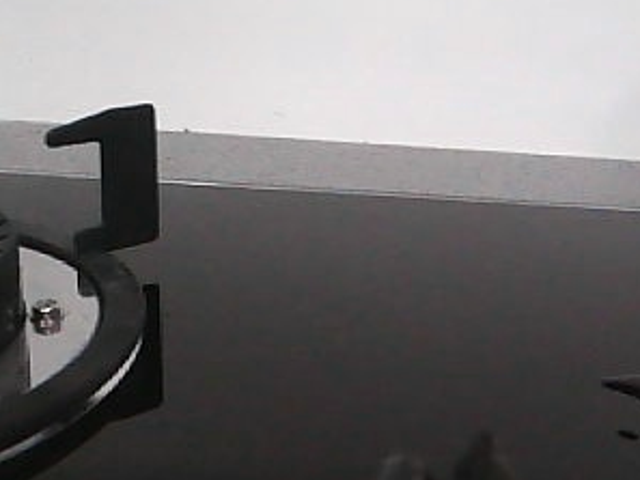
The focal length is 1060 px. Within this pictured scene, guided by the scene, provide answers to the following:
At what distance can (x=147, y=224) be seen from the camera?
39.2 cm

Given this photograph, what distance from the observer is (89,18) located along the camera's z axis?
55.7 centimetres

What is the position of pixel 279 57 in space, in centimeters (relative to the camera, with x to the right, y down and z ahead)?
(-2.1, -9.5, 55.4)

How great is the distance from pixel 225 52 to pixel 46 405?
0.298 m

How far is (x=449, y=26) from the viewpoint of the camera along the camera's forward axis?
0.539 metres

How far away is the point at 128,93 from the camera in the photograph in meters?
0.571

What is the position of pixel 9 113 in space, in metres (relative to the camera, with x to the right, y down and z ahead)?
(-0.161, -0.067, 0.583)

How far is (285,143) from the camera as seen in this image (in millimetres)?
562

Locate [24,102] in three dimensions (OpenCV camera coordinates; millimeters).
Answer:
(-152, -72, 579)

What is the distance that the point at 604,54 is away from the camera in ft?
1.757

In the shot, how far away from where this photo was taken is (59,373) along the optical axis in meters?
0.310

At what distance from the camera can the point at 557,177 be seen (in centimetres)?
52.3

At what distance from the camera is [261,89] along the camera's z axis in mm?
563
